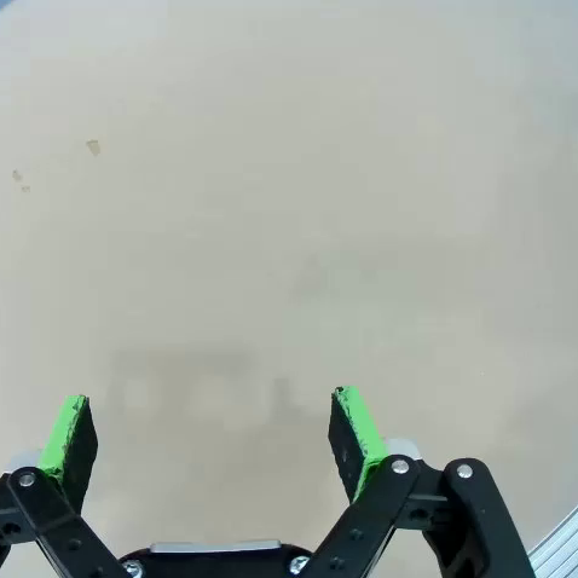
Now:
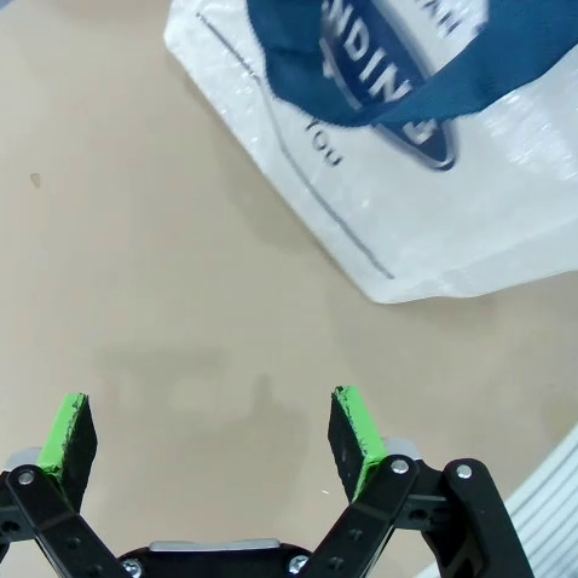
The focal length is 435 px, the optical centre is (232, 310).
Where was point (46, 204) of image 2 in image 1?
[103, 168]
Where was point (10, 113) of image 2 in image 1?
[63, 72]
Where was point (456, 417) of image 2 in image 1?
[538, 415]
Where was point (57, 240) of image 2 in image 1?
[115, 206]
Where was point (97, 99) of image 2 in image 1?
[161, 60]
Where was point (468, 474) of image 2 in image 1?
on the gripper
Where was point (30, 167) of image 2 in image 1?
[85, 128]
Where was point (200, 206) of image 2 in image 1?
[277, 174]
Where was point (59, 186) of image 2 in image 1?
[118, 149]
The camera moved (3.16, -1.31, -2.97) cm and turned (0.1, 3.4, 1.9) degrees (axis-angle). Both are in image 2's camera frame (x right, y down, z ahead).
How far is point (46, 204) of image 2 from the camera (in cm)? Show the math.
Same point in image 1: (103, 168)
Lens distortion: too large to triangulate
Estimated depth: about 29.5 cm
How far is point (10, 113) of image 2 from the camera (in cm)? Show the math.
Same point in image 1: (63, 72)
Lens distortion: too large to triangulate
Estimated depth: about 30.2 cm
